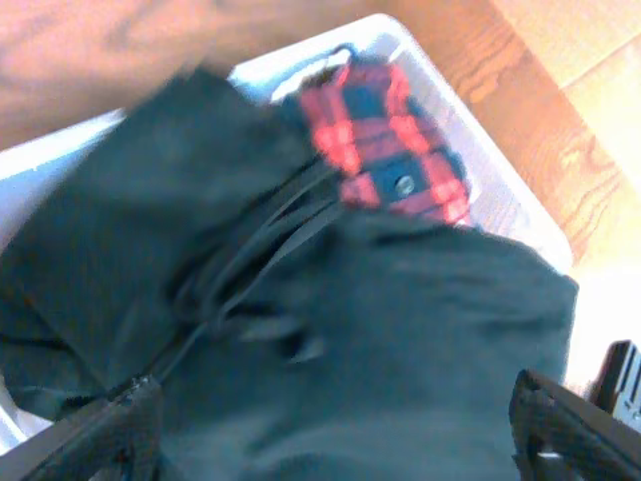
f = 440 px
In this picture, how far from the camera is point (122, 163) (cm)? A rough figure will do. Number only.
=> 22
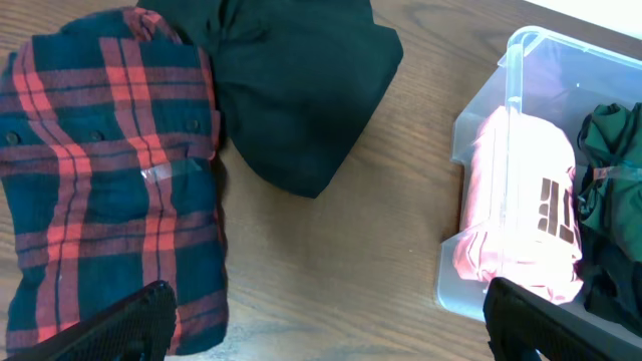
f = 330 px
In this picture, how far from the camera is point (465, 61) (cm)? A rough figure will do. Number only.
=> 45
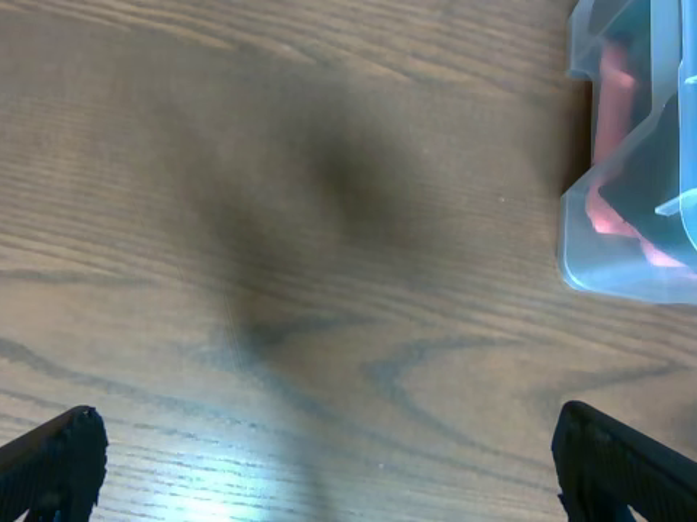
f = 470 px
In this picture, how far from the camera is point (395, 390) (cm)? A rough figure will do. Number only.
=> 30
